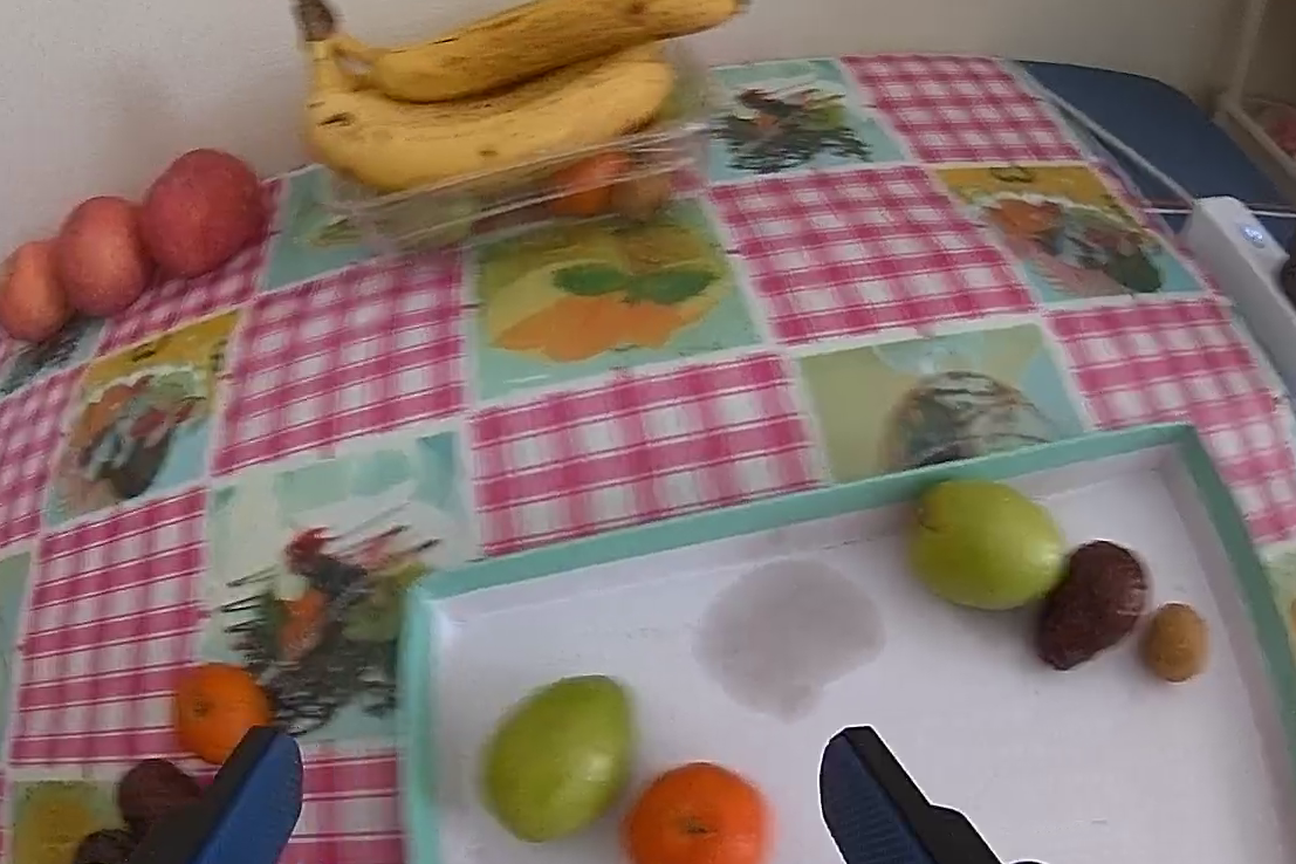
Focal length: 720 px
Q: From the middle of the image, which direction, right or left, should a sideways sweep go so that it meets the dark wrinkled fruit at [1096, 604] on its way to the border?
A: Right.
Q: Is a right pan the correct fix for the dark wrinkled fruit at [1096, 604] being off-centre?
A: Yes.
